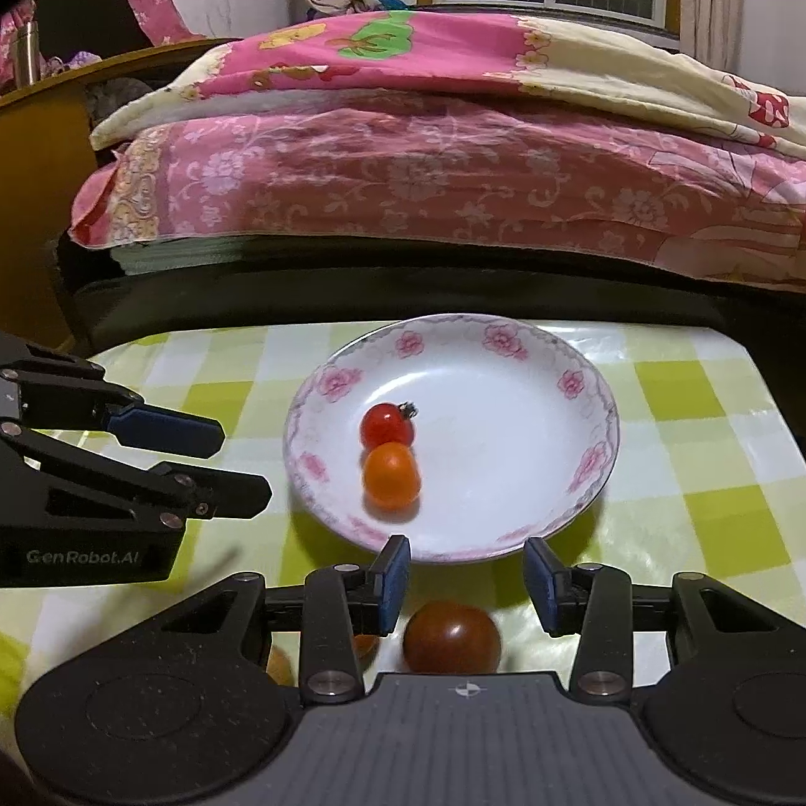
Which one is less deep in the scene, the pink quilt at column 382, row 163 or the small orange at column 392, row 484?
the small orange
Can I get the width of the small orange at column 392, row 484?
about 29 mm
Determine the distance from the pink quilt at column 382, row 163 to the small orange at column 392, row 484.
about 228 mm
Estimate depth: the dark tomato at column 385, row 421.
about 244 mm
